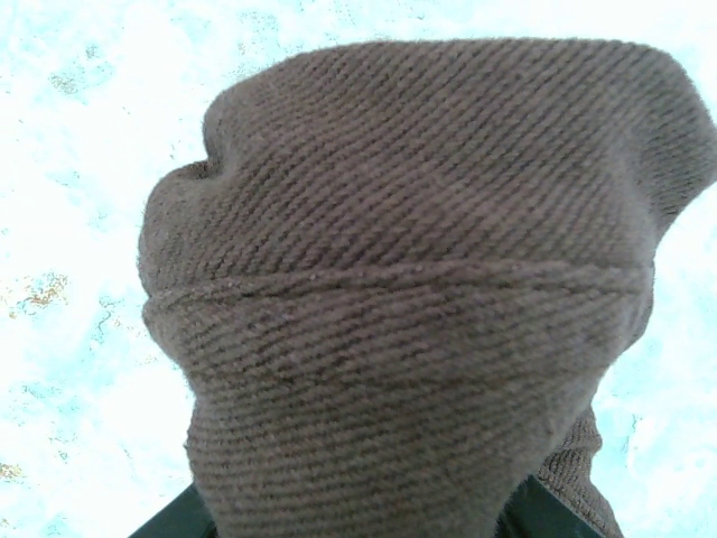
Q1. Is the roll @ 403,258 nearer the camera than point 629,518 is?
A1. yes

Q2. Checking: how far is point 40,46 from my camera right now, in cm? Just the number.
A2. 11.3

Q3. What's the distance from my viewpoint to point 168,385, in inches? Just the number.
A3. 5.4

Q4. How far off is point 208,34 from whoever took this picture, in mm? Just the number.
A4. 117

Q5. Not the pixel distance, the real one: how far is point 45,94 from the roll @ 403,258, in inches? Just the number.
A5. 4.6

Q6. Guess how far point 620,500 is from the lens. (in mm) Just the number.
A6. 175

